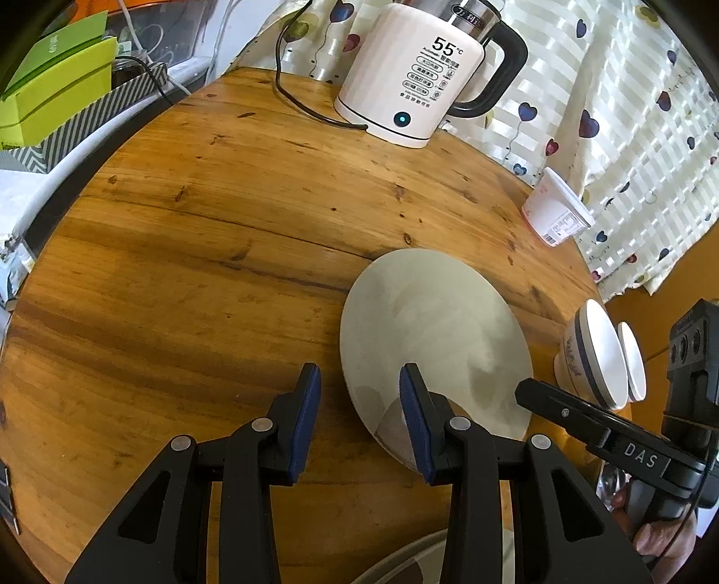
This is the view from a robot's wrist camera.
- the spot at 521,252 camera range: 297 mm.
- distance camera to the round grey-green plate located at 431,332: 164 mm.
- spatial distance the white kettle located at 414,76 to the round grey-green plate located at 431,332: 275 mm.
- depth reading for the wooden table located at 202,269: 138 mm.
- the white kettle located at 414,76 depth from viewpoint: 225 mm.
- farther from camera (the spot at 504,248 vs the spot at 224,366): The spot at 504,248.
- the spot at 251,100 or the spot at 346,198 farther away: The spot at 251,100.
